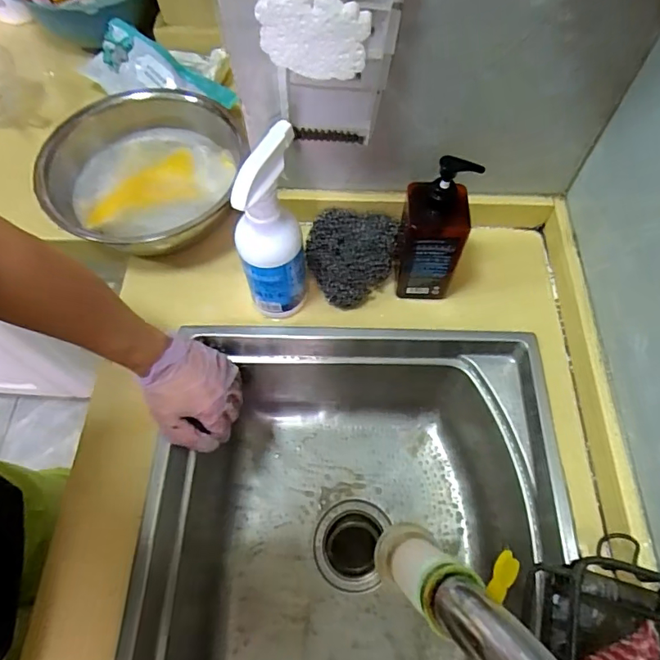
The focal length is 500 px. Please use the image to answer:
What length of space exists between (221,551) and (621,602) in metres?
0.466

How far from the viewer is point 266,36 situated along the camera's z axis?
0.404 meters

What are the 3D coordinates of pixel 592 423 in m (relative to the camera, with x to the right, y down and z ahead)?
(0.288, 0.102, 0.537)

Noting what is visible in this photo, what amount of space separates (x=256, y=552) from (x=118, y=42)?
0.729 meters

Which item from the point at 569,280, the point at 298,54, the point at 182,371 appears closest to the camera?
the point at 298,54

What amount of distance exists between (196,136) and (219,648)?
2.119 ft

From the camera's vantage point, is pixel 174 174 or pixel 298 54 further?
pixel 174 174

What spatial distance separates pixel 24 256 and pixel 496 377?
1.598 feet

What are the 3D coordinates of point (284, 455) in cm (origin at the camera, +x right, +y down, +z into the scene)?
(-6.3, 17.7, 73.1)

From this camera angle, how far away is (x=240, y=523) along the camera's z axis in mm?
693

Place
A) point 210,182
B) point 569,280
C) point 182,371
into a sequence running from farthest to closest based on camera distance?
point 210,182 → point 569,280 → point 182,371

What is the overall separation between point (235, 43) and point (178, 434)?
0.382 metres

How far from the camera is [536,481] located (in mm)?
530

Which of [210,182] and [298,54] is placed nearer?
[298,54]

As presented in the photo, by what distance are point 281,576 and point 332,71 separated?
0.600 meters

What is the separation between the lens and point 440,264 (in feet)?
1.773

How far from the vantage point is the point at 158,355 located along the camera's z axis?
1.736 ft

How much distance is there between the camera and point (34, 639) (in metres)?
0.552

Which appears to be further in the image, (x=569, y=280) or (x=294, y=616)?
(x=294, y=616)

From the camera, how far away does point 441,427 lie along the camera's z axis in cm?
73.1

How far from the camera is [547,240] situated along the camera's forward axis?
25.23 inches

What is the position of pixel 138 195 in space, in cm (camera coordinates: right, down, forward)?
(-24.6, -17.6, 65.2)

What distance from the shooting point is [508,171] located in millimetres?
586
